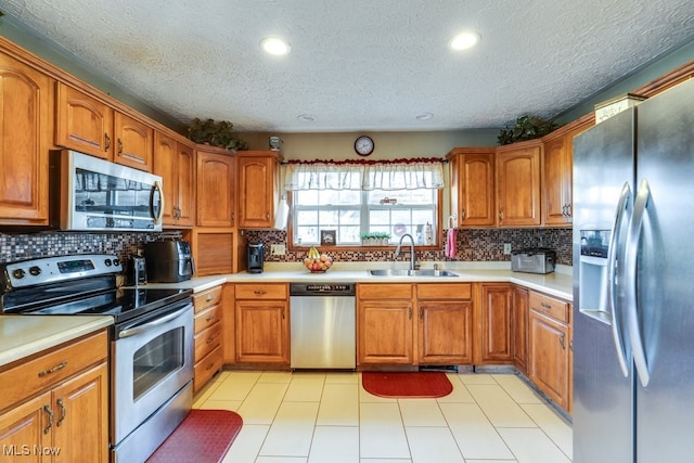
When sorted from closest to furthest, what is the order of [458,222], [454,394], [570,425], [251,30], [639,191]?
[639,191] < [251,30] < [570,425] < [454,394] < [458,222]

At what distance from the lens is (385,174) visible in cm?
338

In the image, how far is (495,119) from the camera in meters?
3.04

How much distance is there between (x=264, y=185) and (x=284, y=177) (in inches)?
13.9

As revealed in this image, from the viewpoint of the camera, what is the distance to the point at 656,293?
3.28 feet

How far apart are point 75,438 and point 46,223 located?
3.25 ft

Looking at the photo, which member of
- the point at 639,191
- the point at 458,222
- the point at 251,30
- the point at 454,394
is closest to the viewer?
the point at 639,191

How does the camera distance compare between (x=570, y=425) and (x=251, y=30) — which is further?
(x=570, y=425)

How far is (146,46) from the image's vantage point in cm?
185

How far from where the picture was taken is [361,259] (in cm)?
338

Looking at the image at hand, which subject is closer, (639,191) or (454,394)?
(639,191)

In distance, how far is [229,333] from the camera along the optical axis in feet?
9.11

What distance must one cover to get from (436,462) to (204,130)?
3.14 m

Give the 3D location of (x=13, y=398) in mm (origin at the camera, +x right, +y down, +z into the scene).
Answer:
(-1128, 565, 1061)

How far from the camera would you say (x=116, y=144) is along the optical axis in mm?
1971

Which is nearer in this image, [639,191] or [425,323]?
[639,191]

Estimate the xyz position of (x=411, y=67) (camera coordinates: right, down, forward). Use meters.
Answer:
(0.43, -1.08, 2.07)

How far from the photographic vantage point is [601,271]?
1306 mm

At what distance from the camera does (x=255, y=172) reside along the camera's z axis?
3121 millimetres

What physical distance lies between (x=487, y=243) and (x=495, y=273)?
47cm

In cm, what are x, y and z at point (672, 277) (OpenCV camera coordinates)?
(99, 14, 96)

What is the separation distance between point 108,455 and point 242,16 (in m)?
2.23

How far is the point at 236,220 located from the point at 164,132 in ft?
3.28
